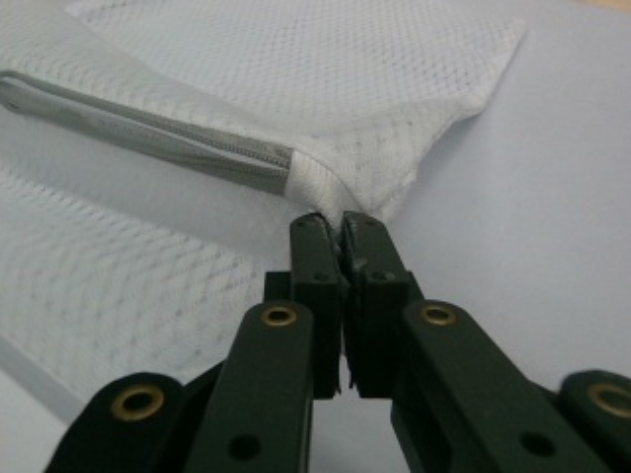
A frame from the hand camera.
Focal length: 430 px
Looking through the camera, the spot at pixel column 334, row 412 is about 0.137m away.
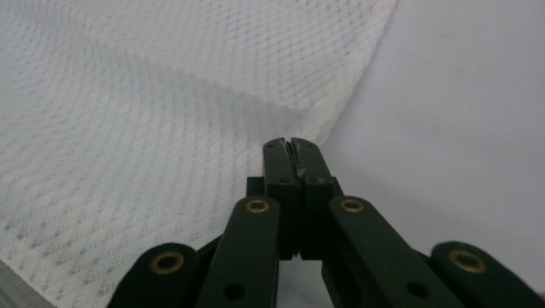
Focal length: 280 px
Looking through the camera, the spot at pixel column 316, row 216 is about 0.077m away.
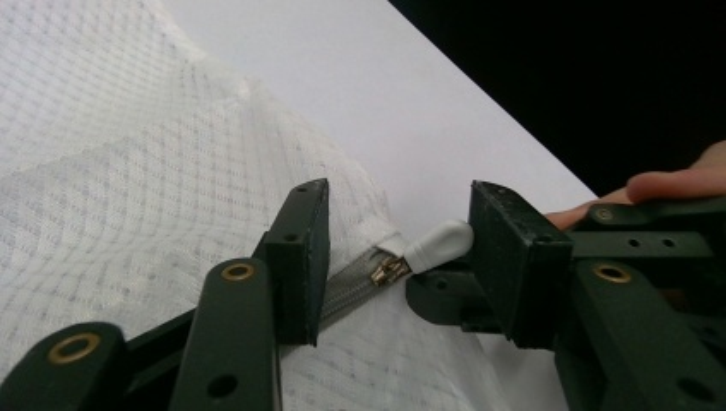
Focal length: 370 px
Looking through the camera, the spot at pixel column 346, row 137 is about 0.233m away.
